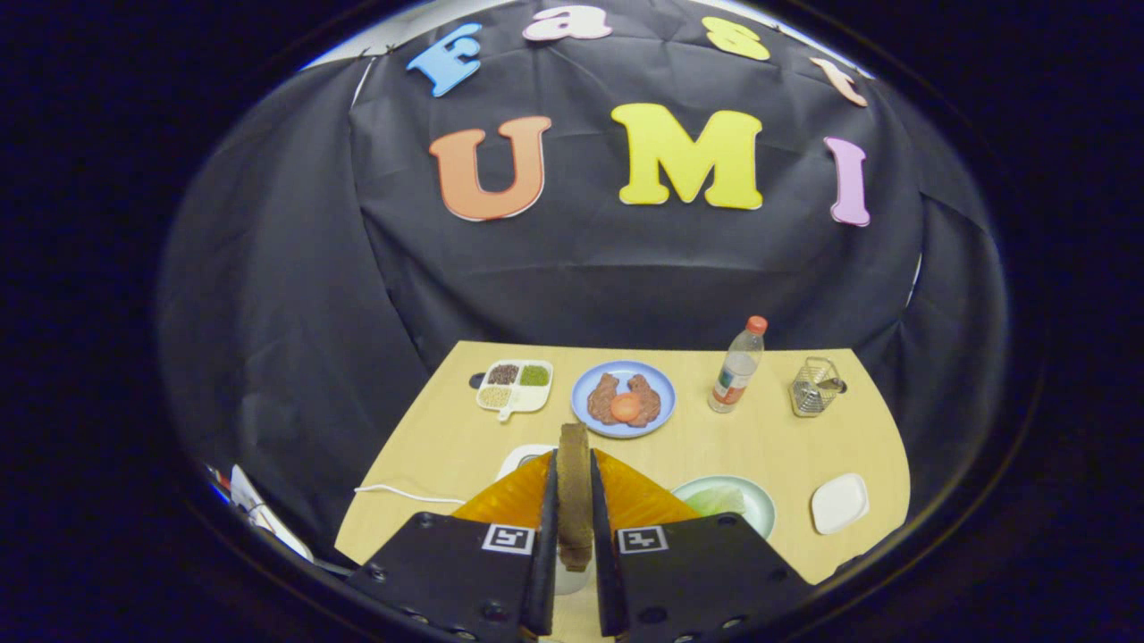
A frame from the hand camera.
Teleop here, how wide is the blue plate @ x=626, y=369 so I can set the jaws? Reply in plain English.
=> roughly 7.9 inches
Estimate the camera's range to the blue plate @ x=626, y=369. Reply in plain English.
=> The depth is 23.8 inches.
In this picture, how far from the camera is the bottle @ x=744, y=354? Reply in plain English.
=> About 16.1 inches.
